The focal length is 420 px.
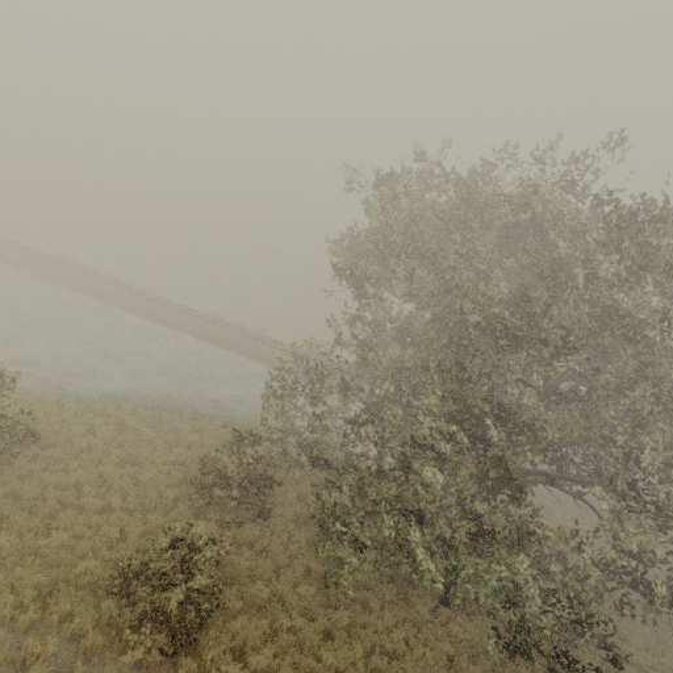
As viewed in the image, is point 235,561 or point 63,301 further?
point 63,301

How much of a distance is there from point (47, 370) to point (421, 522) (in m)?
19.7

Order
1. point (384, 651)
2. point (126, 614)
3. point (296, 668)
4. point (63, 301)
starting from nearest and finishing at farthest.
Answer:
point (126, 614)
point (296, 668)
point (384, 651)
point (63, 301)

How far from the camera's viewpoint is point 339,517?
45.0 ft

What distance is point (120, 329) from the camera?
1189 inches

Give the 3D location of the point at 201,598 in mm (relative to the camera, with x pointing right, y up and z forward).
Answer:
(-3465, -6682, 11350)

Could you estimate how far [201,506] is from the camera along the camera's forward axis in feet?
52.1

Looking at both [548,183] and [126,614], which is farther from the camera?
[126,614]

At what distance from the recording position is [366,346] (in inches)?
640

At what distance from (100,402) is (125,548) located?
27.2 feet

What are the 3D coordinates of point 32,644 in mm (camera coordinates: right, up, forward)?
(-6578, -6608, 9603)

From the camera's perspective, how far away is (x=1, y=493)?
1323 cm

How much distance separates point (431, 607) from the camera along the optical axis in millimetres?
15635

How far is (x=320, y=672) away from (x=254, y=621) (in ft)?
7.11

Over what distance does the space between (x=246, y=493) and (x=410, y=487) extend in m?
8.21

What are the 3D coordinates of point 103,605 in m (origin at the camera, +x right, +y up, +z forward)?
(-5.79, -6.61, 10.95)

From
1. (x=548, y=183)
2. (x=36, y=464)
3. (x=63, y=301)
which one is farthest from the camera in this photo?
(x=63, y=301)

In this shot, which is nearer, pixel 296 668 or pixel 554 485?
pixel 296 668

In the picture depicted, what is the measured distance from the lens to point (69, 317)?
94.8 ft

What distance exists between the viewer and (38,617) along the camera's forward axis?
33.6 ft

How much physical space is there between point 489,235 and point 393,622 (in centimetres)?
1246

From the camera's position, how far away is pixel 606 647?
10.4 meters
